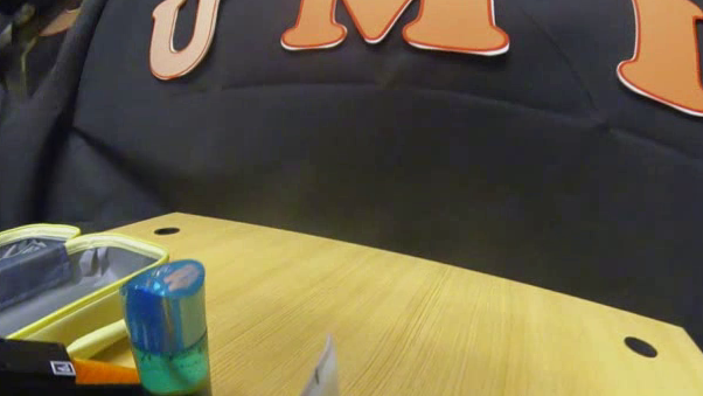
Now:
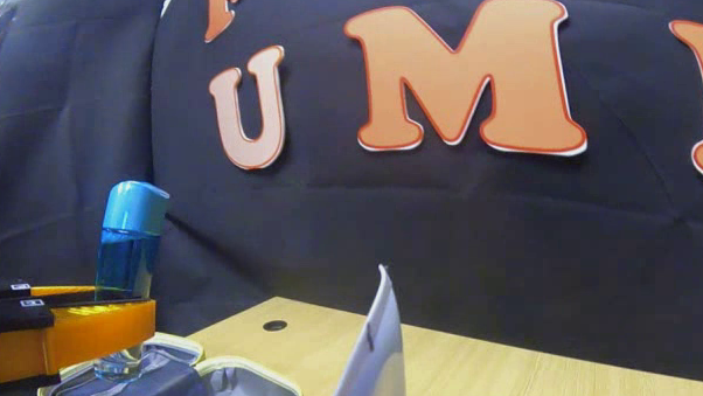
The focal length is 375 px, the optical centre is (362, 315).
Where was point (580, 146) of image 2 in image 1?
[502, 48]
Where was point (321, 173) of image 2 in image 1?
[238, 76]
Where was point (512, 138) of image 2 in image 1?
[433, 37]
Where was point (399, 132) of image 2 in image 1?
[323, 33]
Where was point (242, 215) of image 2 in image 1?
[153, 126]
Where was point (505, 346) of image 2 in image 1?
[409, 257]
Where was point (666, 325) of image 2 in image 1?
[591, 238]
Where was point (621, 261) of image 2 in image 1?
[541, 163]
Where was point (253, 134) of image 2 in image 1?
[181, 46]
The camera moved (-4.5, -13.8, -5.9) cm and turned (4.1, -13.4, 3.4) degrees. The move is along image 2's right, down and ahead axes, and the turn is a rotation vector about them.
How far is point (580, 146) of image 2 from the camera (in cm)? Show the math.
In image 1: (502, 48)
Lens distortion: too large to triangulate
Depth by eye: about 39.7 cm
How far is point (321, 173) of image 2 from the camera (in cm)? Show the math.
In image 1: (238, 76)
Lens distortion: too large to triangulate
Depth by eye: about 66.0 cm
